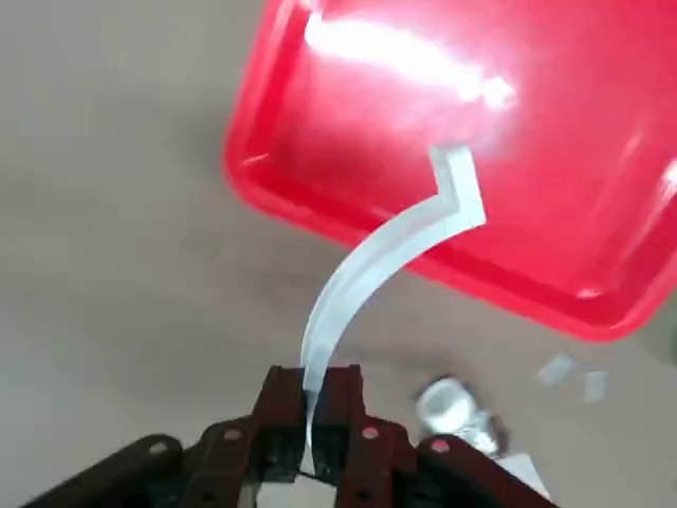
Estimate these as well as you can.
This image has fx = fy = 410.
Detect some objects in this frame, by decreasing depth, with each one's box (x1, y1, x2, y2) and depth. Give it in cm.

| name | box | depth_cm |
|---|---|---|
| small white paper piece | [584, 370, 608, 404] | 36.0 |
| small white paper piece | [537, 353, 577, 387] | 35.5 |
| shiny silver metal object | [416, 377, 500, 458] | 33.4 |
| red plastic tray | [225, 0, 677, 341] | 28.5 |

